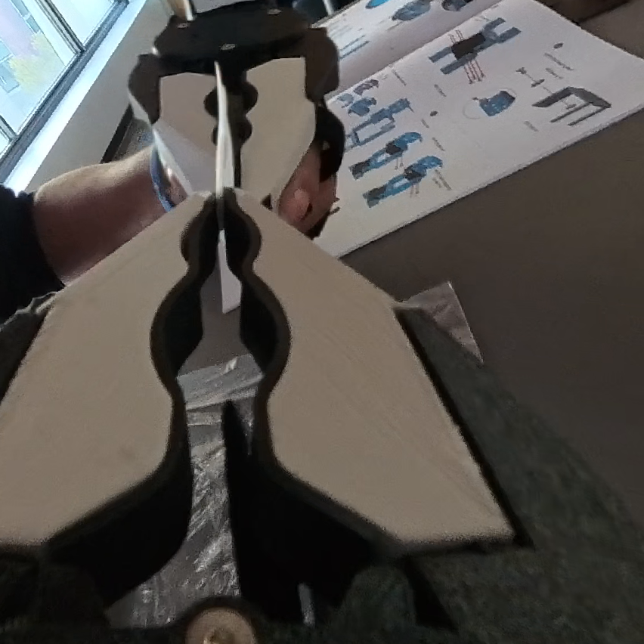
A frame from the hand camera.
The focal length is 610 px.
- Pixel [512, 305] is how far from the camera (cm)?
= 29.4
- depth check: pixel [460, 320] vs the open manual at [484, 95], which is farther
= open manual at [484, 95]
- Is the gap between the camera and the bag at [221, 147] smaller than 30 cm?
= yes
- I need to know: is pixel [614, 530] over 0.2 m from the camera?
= no
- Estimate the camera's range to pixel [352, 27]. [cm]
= 60.0
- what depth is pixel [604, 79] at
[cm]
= 37.5
